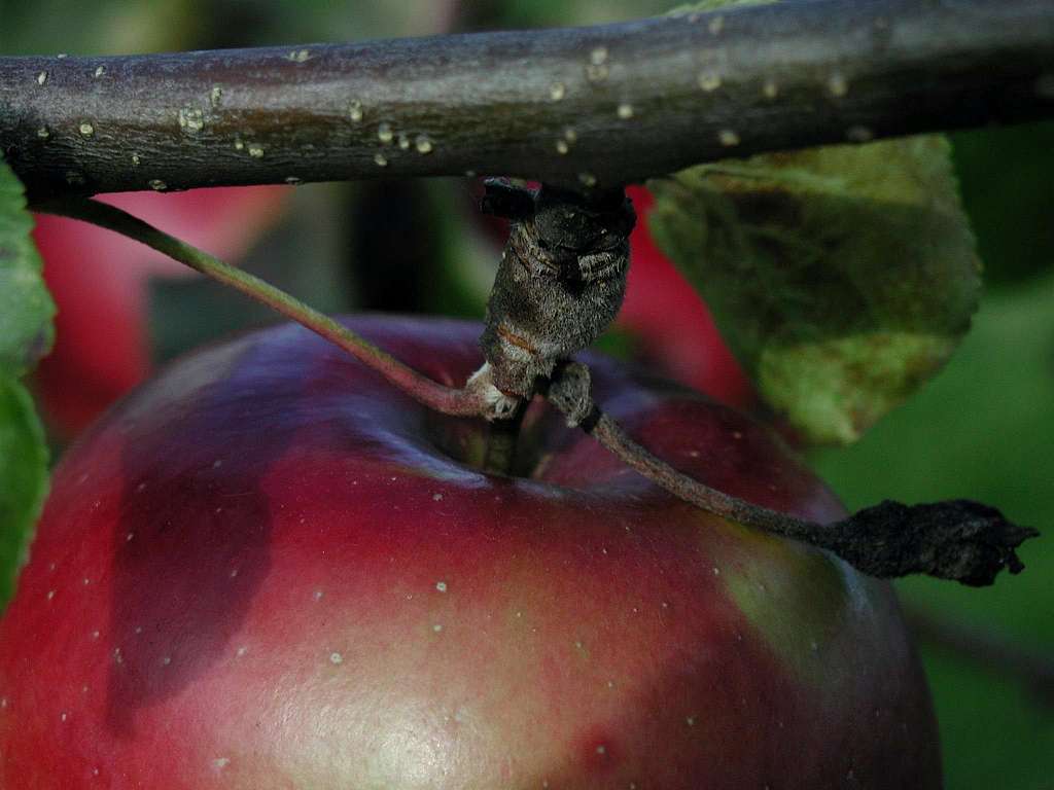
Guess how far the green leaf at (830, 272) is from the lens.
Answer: Approx. 164 millimeters.
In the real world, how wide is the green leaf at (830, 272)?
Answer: Approx. 28 millimeters.
